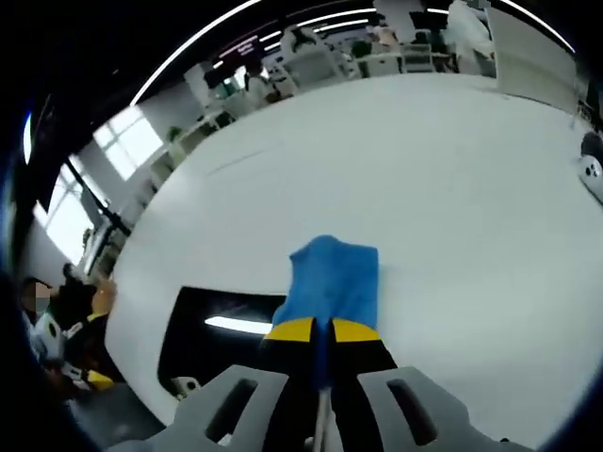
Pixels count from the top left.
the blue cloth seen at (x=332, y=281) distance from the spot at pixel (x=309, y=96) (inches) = 34.9
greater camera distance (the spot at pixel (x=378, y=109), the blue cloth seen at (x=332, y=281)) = spot at pixel (x=378, y=109)
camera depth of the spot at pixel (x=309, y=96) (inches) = 29.3
